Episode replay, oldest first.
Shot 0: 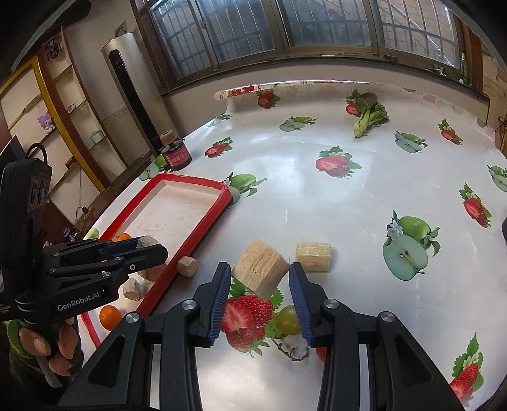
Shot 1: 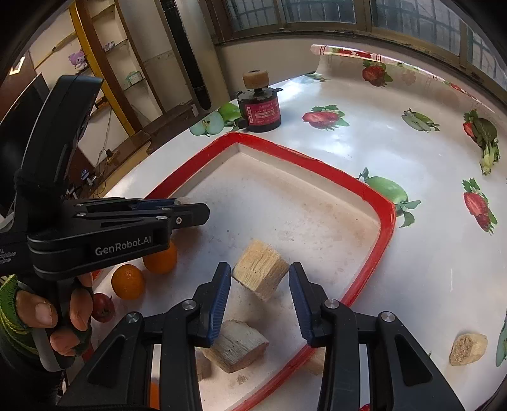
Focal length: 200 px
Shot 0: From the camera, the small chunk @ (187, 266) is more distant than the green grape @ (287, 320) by 0.060 metres.
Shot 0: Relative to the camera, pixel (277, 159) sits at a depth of 0.338 metres.
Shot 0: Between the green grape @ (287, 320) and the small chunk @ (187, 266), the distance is 0.125 metres.
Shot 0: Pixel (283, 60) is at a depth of 0.950 metres.
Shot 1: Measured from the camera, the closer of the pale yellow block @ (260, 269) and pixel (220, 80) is the pale yellow block @ (260, 269).
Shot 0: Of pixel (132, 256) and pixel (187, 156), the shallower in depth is pixel (132, 256).
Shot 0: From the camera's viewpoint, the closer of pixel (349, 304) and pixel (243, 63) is pixel (349, 304).
